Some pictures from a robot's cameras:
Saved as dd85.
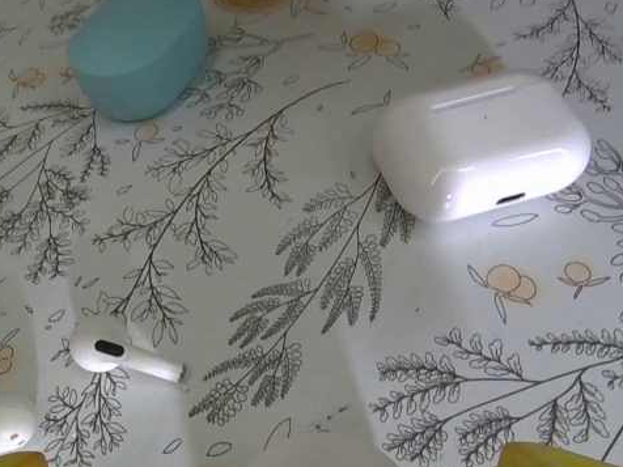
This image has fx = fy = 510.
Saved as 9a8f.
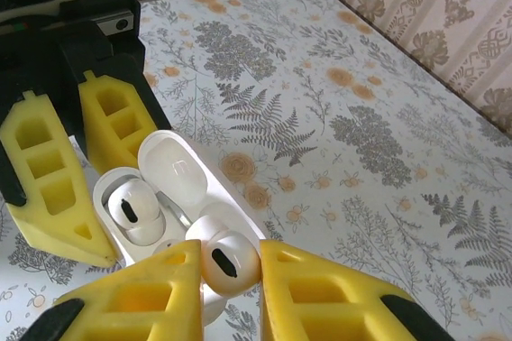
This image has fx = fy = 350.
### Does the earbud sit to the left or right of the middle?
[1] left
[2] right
1

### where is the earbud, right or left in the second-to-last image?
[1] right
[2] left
2

